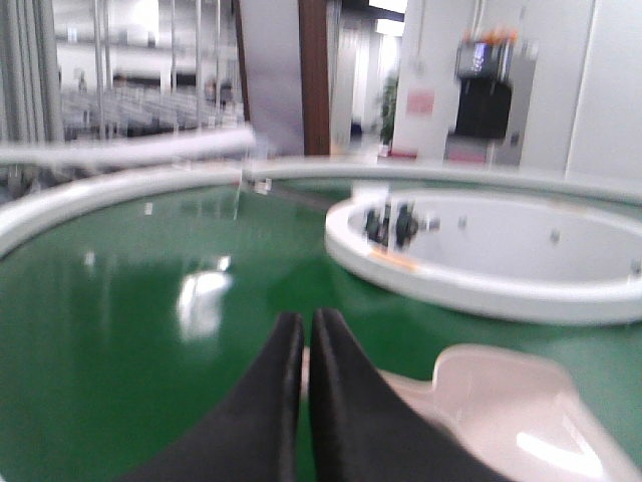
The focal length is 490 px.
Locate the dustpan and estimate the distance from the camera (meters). [512, 412], 0.431m
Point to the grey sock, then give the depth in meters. not in this picture
